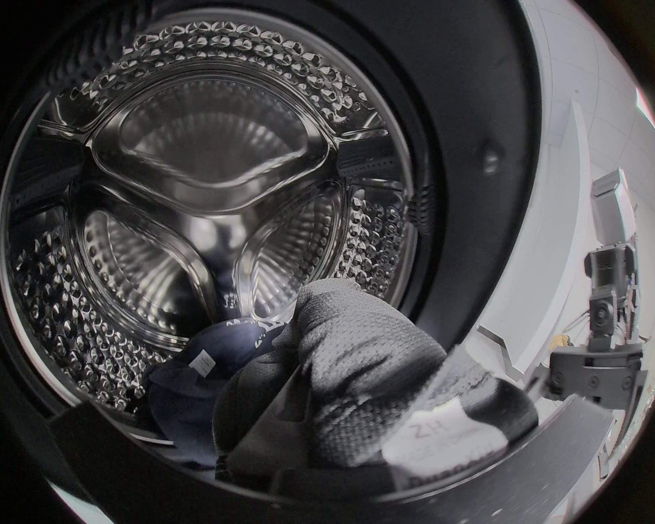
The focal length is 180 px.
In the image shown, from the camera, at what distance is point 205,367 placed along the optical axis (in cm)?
19.8

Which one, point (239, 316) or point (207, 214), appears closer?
point (207, 214)

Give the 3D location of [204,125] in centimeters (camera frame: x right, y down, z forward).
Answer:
(-17.4, -19.1, 17.8)

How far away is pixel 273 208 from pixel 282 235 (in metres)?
0.055

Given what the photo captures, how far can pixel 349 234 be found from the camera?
1.190 ft

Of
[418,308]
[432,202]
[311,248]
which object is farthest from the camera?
[311,248]

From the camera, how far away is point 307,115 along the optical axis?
0.244 m

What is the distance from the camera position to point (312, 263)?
409mm

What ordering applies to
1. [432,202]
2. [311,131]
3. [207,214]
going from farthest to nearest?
[311,131] → [207,214] → [432,202]

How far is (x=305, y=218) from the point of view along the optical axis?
341mm

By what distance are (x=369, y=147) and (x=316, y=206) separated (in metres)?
0.154

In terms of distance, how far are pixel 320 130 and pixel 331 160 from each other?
0.058 metres

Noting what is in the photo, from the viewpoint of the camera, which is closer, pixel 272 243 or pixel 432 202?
pixel 432 202

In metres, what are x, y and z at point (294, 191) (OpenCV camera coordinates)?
(-0.058, -0.120, 0.291)

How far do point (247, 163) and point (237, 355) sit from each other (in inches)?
11.17

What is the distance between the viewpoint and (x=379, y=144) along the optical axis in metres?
0.208

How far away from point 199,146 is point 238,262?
182 mm

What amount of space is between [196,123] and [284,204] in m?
0.186

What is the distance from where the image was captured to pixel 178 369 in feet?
0.465

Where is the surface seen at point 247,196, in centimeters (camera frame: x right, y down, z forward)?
(-12.0, -9.6, 24.1)

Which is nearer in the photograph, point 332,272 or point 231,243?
point 231,243

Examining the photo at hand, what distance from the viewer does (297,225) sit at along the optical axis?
1.091 feet

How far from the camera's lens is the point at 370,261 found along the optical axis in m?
0.329
